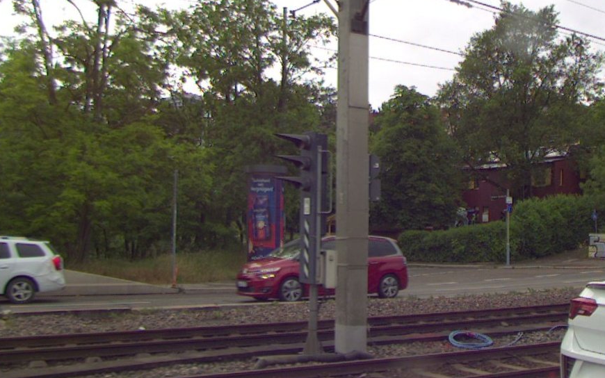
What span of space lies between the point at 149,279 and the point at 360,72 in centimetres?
1483

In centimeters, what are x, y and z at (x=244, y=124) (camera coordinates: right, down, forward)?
(-289, -312, 3557)

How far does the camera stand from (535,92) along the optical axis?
47703mm

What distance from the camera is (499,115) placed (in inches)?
1844

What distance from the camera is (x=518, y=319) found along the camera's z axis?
372 cm

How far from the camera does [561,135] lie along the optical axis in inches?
1739

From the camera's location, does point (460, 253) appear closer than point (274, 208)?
No

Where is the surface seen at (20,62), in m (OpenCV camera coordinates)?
(-8.69, -3.77, 22.41)

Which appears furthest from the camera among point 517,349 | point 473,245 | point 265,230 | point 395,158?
point 395,158

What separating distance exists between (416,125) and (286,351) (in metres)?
36.7

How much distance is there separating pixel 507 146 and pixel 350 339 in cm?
4145

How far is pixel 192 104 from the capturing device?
1562 inches

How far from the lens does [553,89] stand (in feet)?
149

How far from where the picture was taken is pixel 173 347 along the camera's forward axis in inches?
381

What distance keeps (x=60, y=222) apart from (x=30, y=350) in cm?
1487

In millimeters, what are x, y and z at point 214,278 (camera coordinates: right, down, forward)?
(-3114, 3100, 24859)

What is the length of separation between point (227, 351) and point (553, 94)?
42889 millimetres

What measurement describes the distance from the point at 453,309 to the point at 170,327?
228 inches

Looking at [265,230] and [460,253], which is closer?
[265,230]

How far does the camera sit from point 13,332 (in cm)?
1130

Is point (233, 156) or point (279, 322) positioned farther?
point (233, 156)

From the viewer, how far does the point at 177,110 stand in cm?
3827

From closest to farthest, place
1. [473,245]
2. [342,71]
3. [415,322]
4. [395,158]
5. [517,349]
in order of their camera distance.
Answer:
[517,349] → [342,71] → [415,322] → [473,245] → [395,158]
